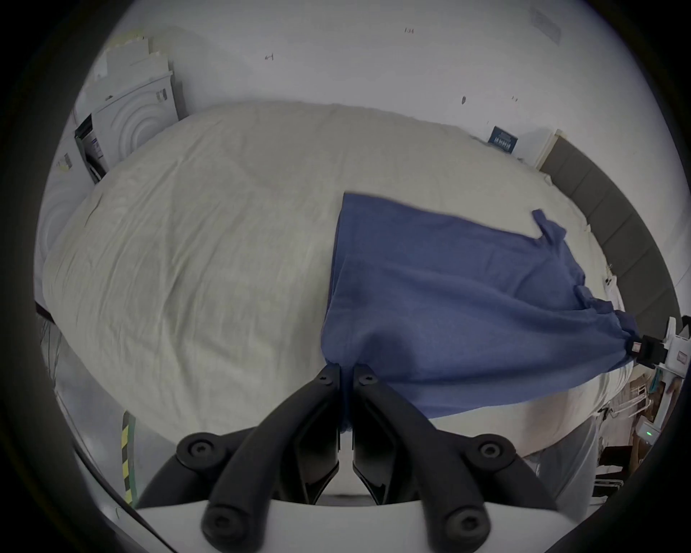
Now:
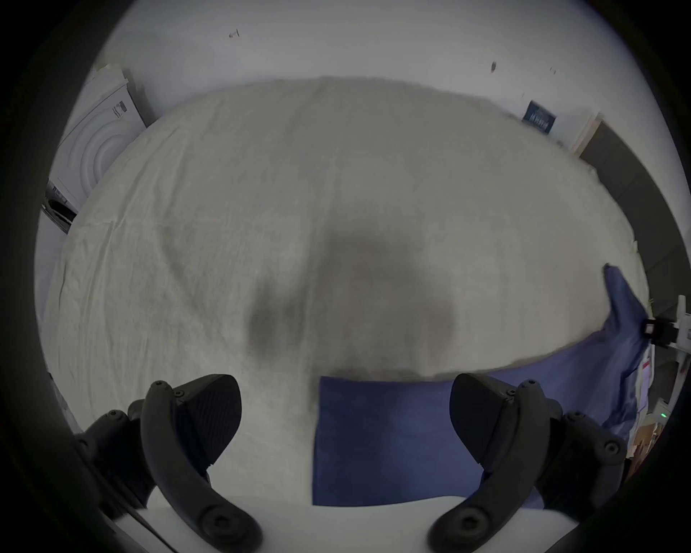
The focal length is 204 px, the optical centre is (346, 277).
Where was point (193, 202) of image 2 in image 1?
[261, 150]
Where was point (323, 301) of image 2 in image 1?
[341, 183]
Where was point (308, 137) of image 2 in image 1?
[330, 133]
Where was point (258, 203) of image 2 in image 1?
[306, 153]
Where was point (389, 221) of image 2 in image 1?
[373, 165]
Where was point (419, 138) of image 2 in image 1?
[394, 140]
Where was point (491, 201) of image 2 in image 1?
[433, 168]
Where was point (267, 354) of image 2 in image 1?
[311, 196]
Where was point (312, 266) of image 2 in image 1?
[336, 173]
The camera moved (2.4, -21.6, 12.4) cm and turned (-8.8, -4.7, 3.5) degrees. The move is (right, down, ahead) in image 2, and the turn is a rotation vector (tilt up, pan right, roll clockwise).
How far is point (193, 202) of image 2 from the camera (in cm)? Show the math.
In image 1: (261, 150)
Lens distortion: too large to triangulate
Estimated depth: about 20.0 cm
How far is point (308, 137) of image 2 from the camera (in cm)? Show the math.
In image 1: (330, 133)
Lens distortion: too large to triangulate
Estimated depth: about 24.6 cm
